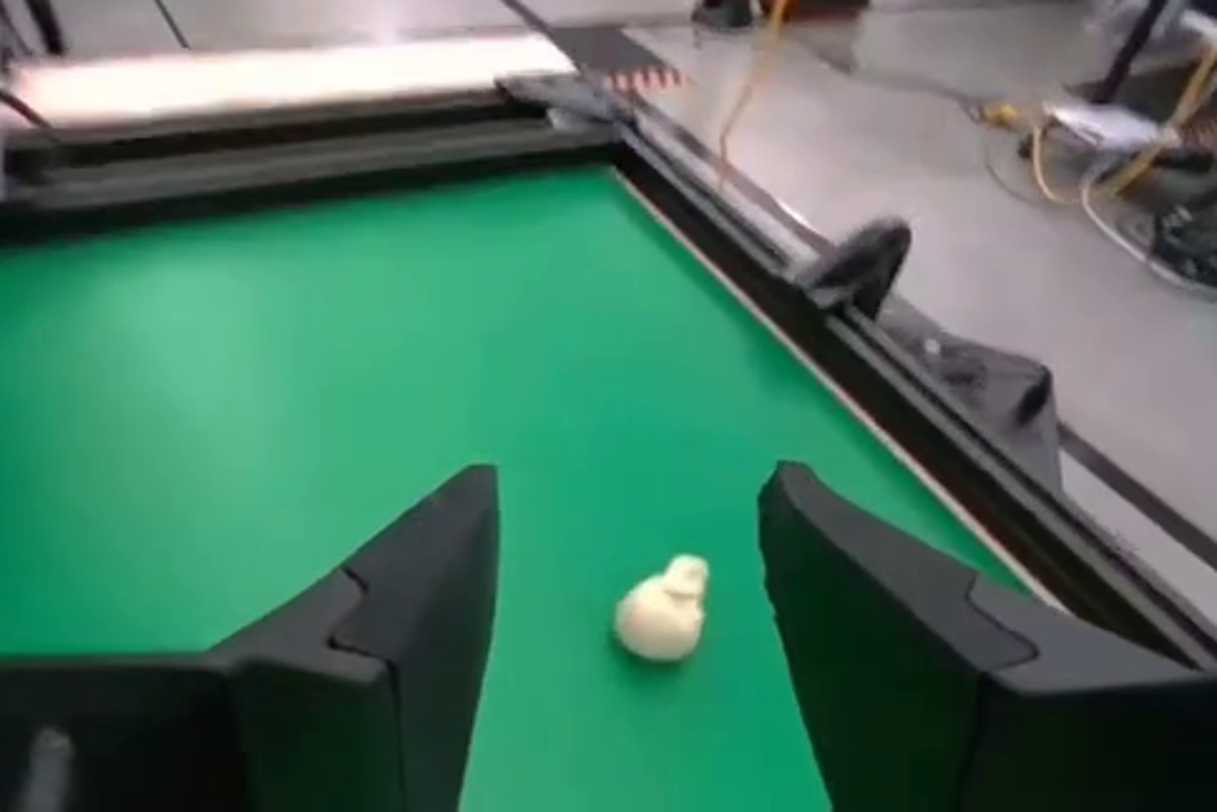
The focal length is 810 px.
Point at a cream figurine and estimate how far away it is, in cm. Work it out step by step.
Location: (662, 617)
Endpoints: (661, 571), (661, 662)
Size in the image = 662 - 571 = 91 px
True size ~ 2.4 cm
Depth = focal length * true size / size in the image = 810 * 2.4 / 91 = 21.4 cm
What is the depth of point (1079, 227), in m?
2.157
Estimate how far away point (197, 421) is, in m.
0.277
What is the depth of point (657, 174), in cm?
43.0
